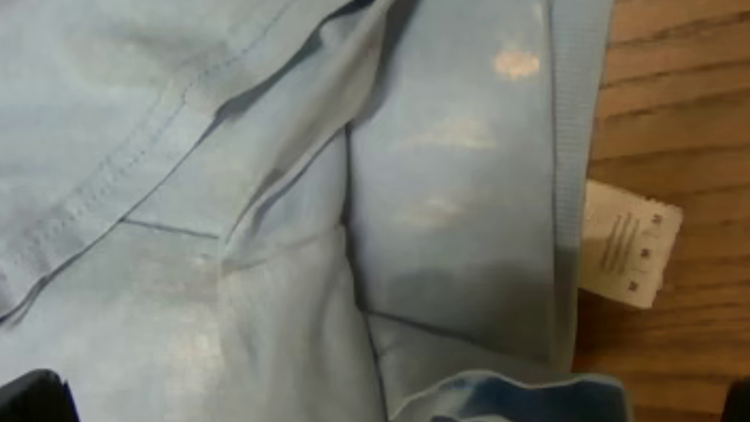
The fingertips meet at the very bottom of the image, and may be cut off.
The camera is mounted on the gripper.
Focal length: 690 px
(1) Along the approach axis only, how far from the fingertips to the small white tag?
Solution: 7.6 cm
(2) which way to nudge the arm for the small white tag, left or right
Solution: right
